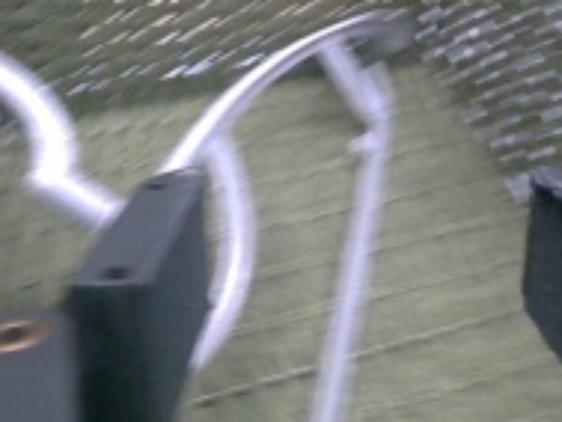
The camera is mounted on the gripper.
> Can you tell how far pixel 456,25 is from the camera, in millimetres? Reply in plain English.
From where the picture was taken, pixel 456,25 is about 334 millimetres away.
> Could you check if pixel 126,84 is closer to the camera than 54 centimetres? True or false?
True
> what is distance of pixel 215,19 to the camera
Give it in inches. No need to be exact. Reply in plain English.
The camera sees pixel 215,19 at a depth of 13 inches.
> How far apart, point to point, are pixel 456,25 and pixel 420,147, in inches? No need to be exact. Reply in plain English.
The 3D distance between pixel 456,25 and pixel 420,147 comes to 3 inches.
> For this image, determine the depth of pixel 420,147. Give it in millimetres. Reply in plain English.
The estimated depth of pixel 420,147 from the camera is 336 millimetres.
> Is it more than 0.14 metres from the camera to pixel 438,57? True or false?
True
